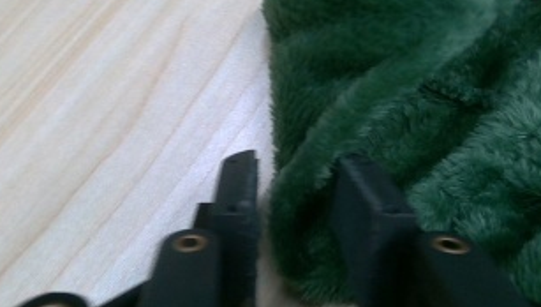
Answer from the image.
Q: How far off is point (x=118, y=57) from whoever took this picture? In centimetres, please. Format: JSON
A: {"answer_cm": 14.1}
Q: Need to know how much deeper point (x=51, y=133) is than point (x=288, y=286). In centimetres, please. Format: JSON
A: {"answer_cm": 2.4}
Q: What is the distance between the camera and point (x=415, y=170)? In centimetres, please. Format: JSON
A: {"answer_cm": 9.2}
Q: Not the pixel distance, the real one: how far is point (x=335, y=193) from the dark green fleece garment at (x=460, y=124)? In centimetres, please. Format: JSON
A: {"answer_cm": 3.4}
Q: Using depth, how far is point (x=51, y=133) from point (x=187, y=179)? In centimetres, please. Format: JSON
A: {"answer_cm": 5.2}
Q: how far apart point (x=118, y=57) and point (x=415, y=170)
In centimetres, please. Format: JSON
A: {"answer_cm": 11.1}
Q: From the camera, how far is the dark green fleece garment at (x=460, y=124)? In centimetres, please. Format: JSON
A: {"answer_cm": 9.1}
Q: Which one is closer to the lens, point (x=335, y=193) or point (x=187, y=179), in this image? Format: JSON
A: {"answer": "point (x=335, y=193)"}
